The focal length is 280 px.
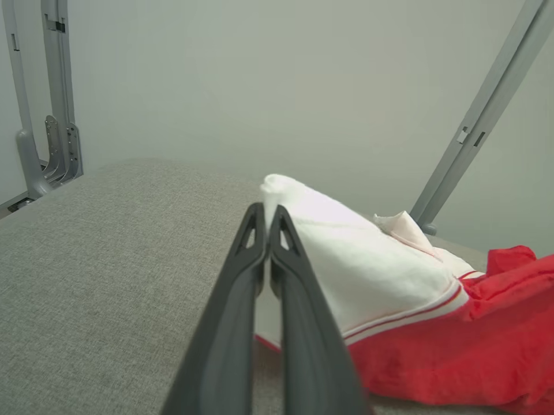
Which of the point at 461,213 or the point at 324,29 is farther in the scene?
the point at 461,213

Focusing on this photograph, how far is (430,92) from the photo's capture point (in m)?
0.630

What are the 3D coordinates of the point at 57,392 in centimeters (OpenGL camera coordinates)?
(-13.3, -11.4, -16.0)

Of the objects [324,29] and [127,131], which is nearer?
[324,29]

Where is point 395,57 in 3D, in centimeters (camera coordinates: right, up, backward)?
(25.1, 31.9, -60.2)

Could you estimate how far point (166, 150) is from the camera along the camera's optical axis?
0.755m

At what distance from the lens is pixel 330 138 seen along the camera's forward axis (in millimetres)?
700

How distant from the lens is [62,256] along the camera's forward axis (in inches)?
9.43

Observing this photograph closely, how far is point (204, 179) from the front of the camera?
410mm

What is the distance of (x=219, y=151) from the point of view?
2.444 ft

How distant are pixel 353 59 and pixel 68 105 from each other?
0.721 m

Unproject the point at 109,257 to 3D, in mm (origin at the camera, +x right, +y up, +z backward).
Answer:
(-154, -47, -250)

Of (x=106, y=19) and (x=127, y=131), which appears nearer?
(x=106, y=19)

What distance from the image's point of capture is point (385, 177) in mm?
740

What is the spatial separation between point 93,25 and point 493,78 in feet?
2.919

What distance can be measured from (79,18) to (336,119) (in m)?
0.635

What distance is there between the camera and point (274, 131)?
2.312 ft

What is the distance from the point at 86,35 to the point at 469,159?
953mm

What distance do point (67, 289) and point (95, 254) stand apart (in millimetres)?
42

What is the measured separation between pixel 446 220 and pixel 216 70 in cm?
70.6

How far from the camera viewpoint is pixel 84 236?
0.873ft
